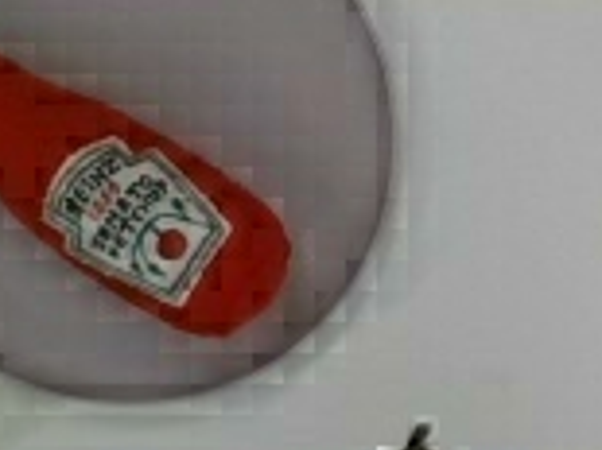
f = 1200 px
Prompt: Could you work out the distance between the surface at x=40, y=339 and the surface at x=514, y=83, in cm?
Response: 24.2

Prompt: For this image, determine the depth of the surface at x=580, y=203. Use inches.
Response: 21.4

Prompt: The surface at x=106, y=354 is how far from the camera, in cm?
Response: 53.1

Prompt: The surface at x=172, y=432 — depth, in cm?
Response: 54.8

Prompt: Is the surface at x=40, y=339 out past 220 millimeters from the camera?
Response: yes

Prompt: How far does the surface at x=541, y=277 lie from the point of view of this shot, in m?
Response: 0.542

